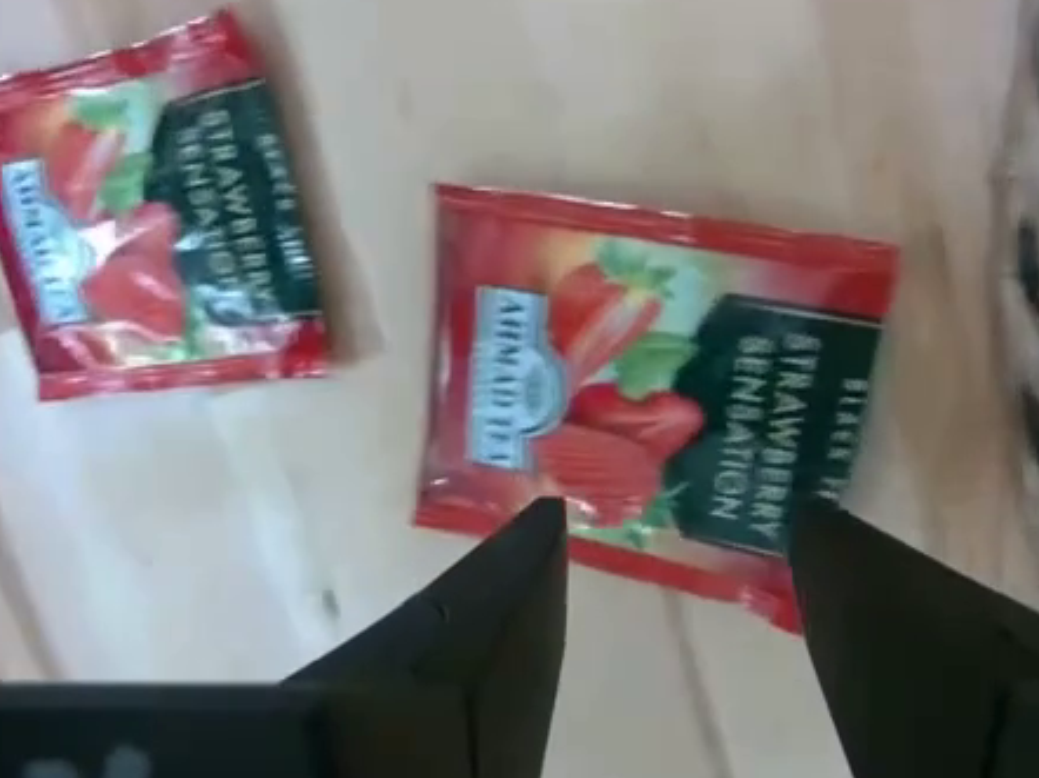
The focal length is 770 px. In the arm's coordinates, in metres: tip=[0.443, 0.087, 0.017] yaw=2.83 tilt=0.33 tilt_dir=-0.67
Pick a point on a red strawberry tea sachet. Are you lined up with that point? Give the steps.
Red strawberry tea sachet: pixel (125, 144)
Going straight down, the gripper lands at: (705, 475)
Error right in the image ≈ -0.112 m
Error up in the image ≈ 0.054 m
Image right, in the arm's axes = (cos(yaw), sin(yaw)) = (cos(2.83), sin(2.83)) = (-0.952, 0.307)
Image up, in the arm's axes = (-sin(yaw), cos(yaw)) = (-0.307, -0.952)
Move = error right × image right + error up × image up = -0.112 × (-0.952, 0.307) + 0.054 × (-0.307, -0.952) = (0.090, -0.086) m
Goal = tip + move = (0.443, 0.087) + (0.090, -0.086) = (0.533, 0.001) m
Length of the move = √(0.090² + (-0.086)²) = 0.124 m
Lined up (within 0.02 m)? 0.124 ≥ 0.02, so no
